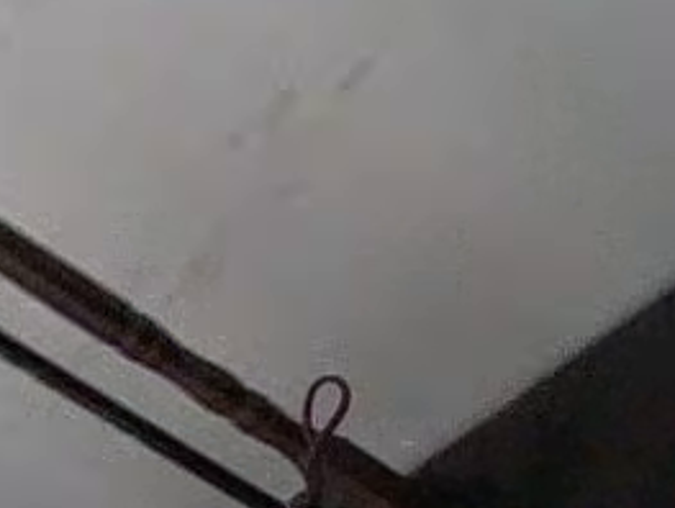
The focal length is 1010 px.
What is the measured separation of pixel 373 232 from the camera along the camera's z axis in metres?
0.448

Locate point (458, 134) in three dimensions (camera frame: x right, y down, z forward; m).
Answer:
(0.048, -0.047, 0.416)

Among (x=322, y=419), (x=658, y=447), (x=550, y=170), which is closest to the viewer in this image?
(x=658, y=447)

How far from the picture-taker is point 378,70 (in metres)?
0.403

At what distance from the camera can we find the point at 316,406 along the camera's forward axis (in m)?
0.514

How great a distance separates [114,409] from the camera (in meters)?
0.279

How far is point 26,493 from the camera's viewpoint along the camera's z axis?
575 mm

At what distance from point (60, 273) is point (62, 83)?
0.170 metres

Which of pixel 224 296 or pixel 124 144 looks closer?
pixel 124 144

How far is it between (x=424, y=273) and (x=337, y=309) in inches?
1.79

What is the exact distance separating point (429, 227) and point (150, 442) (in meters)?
0.197

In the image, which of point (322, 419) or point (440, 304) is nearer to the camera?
point (440, 304)

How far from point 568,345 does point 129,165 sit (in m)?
0.216

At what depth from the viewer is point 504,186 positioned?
430 mm

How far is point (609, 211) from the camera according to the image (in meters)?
0.433

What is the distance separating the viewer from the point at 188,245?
460 millimetres

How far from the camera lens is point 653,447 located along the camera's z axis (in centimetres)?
39.5

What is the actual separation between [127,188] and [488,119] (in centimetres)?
15.7

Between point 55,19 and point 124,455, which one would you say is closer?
point 55,19

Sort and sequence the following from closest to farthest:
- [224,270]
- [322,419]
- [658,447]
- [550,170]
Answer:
1. [658,447]
2. [550,170]
3. [224,270]
4. [322,419]

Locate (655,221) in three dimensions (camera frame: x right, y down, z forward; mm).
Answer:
(132, -13, 435)

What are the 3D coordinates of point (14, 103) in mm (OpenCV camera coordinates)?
(-136, -63, 421)

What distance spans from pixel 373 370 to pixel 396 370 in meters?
0.011
